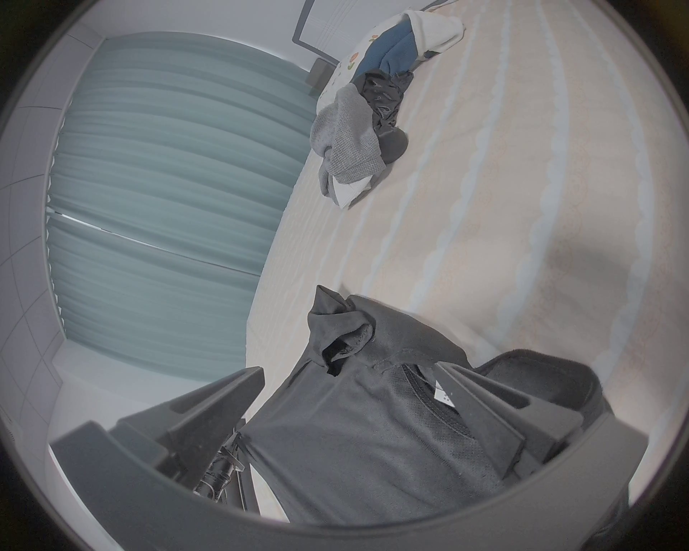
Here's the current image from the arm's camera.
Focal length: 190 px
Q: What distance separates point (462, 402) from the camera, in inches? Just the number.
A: 2.4
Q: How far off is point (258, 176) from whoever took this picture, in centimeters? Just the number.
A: 119.1
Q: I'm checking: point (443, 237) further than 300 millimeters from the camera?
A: no
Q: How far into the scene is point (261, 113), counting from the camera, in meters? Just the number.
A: 0.989
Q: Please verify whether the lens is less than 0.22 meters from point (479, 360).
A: yes
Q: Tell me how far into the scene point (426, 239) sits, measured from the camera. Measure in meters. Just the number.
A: 0.175
